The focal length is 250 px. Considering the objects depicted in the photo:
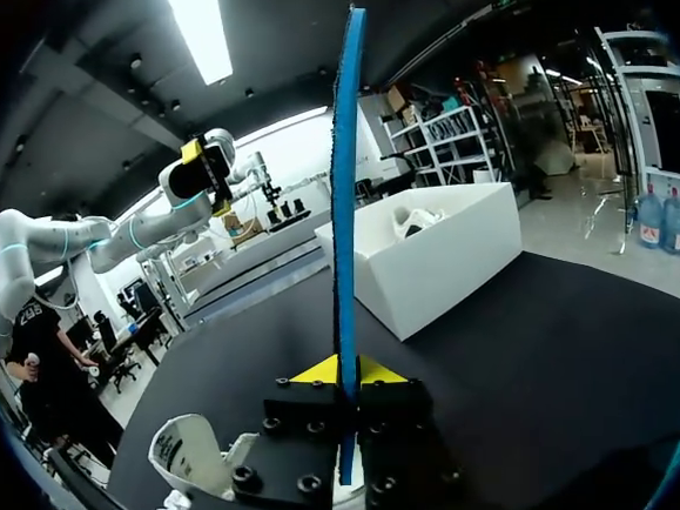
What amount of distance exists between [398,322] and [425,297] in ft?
0.169

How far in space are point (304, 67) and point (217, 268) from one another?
4083mm

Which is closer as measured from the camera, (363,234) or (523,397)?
(523,397)

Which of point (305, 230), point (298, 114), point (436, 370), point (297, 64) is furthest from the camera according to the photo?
point (298, 114)

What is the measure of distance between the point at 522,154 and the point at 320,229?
3491 millimetres

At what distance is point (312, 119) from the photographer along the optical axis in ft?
14.516

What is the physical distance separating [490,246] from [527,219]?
2.573 metres

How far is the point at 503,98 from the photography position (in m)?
2.238

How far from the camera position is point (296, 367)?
1.240 ft

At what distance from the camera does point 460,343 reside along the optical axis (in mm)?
277

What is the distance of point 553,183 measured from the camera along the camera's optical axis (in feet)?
8.812

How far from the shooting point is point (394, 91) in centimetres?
385.6

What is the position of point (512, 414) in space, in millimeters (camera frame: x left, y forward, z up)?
(-163, 154, -150)

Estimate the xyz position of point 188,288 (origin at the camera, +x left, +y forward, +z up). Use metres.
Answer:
(2.898, 4.043, -0.604)

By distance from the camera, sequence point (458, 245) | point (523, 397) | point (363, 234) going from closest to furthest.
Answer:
1. point (523, 397)
2. point (458, 245)
3. point (363, 234)

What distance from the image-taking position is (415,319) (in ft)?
1.085

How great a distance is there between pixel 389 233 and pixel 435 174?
14.061 ft

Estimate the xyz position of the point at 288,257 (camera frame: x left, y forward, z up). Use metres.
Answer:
(0.255, 1.200, -0.013)

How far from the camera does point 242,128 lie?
408.4 cm

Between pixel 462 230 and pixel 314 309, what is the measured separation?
365 mm

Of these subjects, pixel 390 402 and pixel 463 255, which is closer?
pixel 390 402

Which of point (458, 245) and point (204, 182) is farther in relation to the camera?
point (204, 182)

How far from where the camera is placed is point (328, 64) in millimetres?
3774
